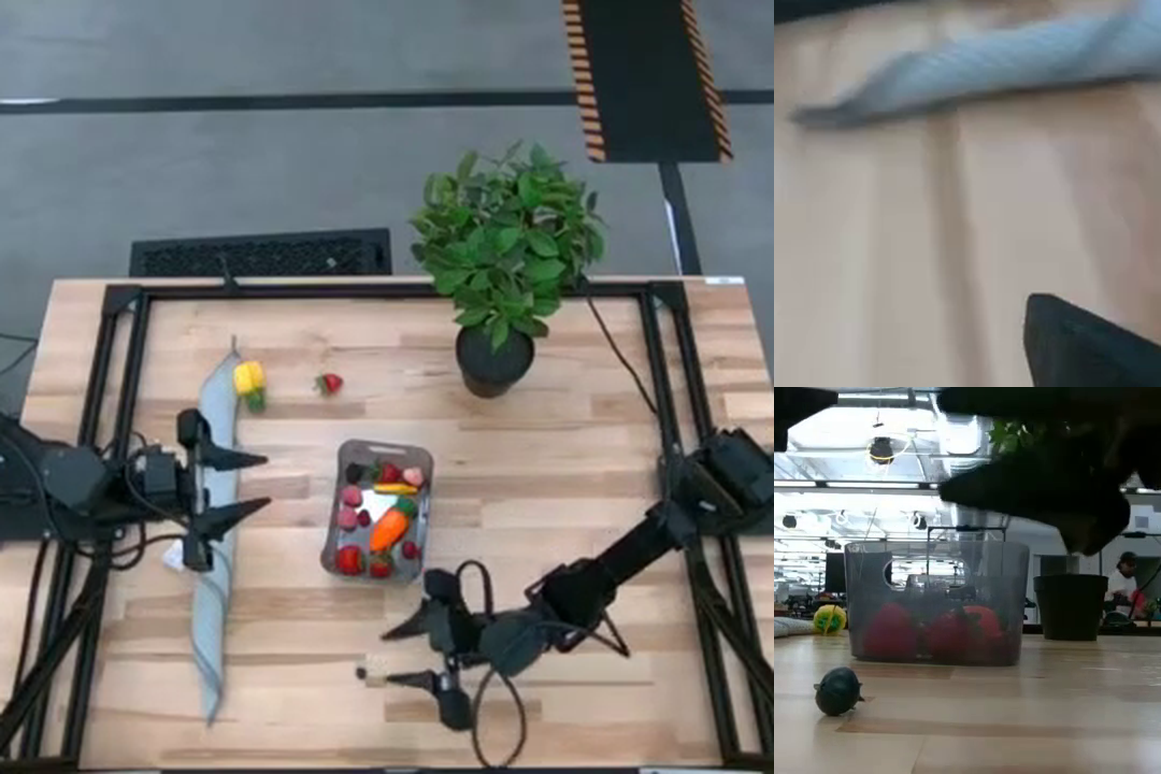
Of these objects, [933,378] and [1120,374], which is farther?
[933,378]

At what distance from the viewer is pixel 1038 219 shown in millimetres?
263

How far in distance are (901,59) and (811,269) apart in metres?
0.135

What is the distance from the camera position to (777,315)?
23.0cm

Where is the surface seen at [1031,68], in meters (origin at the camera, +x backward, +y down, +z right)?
(-0.331, -0.064, 0.031)

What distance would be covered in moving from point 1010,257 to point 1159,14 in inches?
6.56

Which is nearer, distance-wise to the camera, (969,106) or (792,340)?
(792,340)

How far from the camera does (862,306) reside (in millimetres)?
232

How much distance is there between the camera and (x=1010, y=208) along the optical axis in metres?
0.270

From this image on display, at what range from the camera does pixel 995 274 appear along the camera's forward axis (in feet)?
0.786

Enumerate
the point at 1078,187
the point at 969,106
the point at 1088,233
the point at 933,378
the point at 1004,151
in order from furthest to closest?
the point at 969,106
the point at 1004,151
the point at 1078,187
the point at 1088,233
the point at 933,378

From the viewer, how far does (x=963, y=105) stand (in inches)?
13.36

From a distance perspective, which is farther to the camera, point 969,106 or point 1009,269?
point 969,106

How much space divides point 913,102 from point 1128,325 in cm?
16.8

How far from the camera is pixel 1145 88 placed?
333 millimetres

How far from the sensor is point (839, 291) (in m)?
0.239

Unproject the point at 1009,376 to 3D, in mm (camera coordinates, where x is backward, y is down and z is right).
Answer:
(-204, 60, 13)

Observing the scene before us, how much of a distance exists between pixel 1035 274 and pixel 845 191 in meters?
0.102

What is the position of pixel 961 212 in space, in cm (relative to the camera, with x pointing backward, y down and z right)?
(-27.1, 0.8, -0.3)

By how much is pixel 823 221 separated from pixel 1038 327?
0.616 ft

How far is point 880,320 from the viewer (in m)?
0.226

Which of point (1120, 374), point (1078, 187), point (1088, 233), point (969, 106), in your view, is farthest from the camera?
point (969, 106)

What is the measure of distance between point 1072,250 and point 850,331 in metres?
0.091
